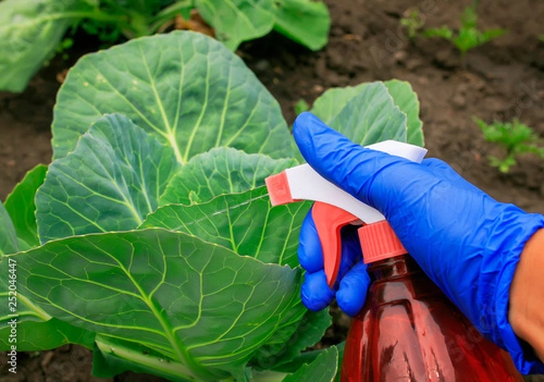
depth from camera for the green leaf at [172, 96]
Use m. Tell me briefly.
=> Estimated at 0.788 m.
depth of the red trigger at [331, 235]
Use m. Tell me briefly.
=> The red trigger at [331, 235] sits about 0.597 m away.
Which is further off, the small weed at [465, 33] or the bottle cap? Tell me briefly.
=> It's the small weed.
depth from camera for the white nozzle
Use m. Tell me briefly.
=> Estimated at 0.604 m.
narrower than 0.01 m, the bottle cap? Reply YES or NO.
=> NO
Longest visible extent of the small weed at [465, 33] in m? Tell me briefly.
=> around 0.094 m
